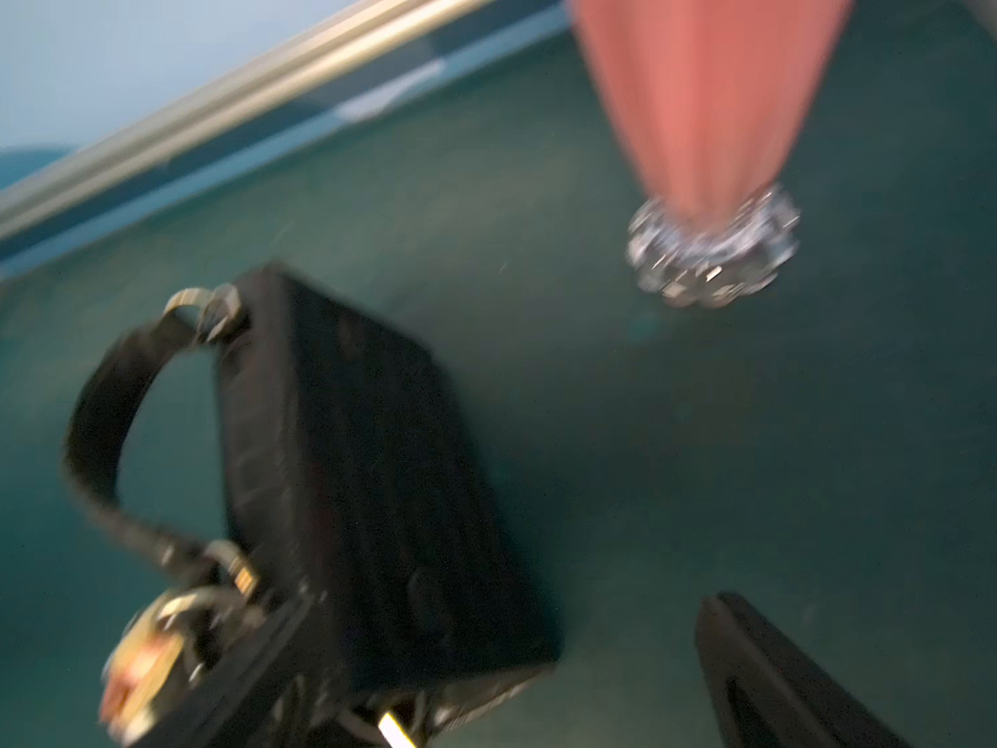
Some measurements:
Measured sideways from the fingers, the position of the black textured bag near (362, 512) is 5.3 centimetres left.
Ignoring sideways offset, the black textured bag near (362, 512) is ahead of the fingertips along the tool axis by 7.0 centimetres.
